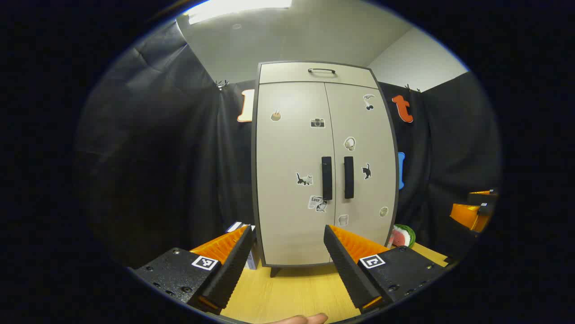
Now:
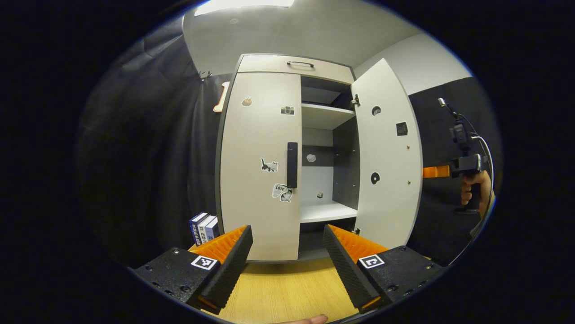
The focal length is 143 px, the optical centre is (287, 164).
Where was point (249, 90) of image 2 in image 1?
[275, 103]
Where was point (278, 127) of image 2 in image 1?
[310, 141]
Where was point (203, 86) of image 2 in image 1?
[222, 95]
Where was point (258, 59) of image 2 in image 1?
[278, 67]
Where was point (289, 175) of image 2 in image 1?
[325, 187]
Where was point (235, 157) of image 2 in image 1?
[270, 172]
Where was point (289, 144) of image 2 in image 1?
[323, 158]
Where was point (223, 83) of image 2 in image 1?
[242, 92]
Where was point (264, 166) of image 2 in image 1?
[299, 180]
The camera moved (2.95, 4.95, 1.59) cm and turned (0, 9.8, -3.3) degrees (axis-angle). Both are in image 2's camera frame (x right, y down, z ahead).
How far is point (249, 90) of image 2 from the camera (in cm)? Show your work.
Match in image 1: (275, 103)
Lens distortion: too large to triangulate
Estimated depth ≈ 42.7 cm
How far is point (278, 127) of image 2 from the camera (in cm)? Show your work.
Match in image 1: (310, 141)
Lens distortion: too large to triangulate
Estimated depth ≈ 43.5 cm
